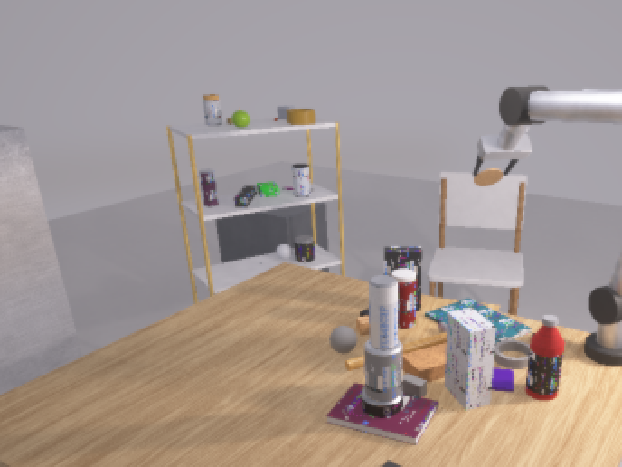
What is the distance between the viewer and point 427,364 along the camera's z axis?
122.6cm

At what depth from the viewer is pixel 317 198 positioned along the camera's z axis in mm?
2343

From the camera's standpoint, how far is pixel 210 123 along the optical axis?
2.263 m

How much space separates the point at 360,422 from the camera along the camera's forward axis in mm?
1083

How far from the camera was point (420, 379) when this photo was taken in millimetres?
1178

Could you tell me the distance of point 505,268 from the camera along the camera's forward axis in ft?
8.494

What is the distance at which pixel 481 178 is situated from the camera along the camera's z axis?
1657 millimetres

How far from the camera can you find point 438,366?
1221 mm

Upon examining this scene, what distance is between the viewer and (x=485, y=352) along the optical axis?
1082mm

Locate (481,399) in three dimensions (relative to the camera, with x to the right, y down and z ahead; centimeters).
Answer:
(35.1, 33.9, 111.6)

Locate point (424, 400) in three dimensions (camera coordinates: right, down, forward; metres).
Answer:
(0.232, 0.343, 1.133)

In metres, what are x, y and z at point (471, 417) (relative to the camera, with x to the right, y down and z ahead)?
(0.322, 0.369, 1.093)
